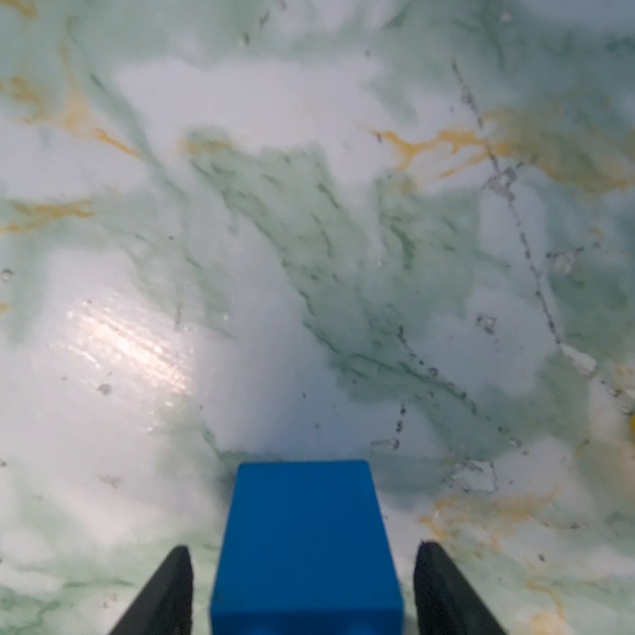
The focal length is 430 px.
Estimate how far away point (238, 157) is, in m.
0.09
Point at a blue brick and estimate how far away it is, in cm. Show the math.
Position in the image: (304, 610)
Edges: (214, 589), (399, 589)
Apparent size = 399 - 214 = 185 px
Real size ≈ 3.1 cm
Depth = focal length × real size / apparent size = 430 × 3.1 / 185 = 7.2 cm
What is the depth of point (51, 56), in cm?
8.2
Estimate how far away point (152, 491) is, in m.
0.11
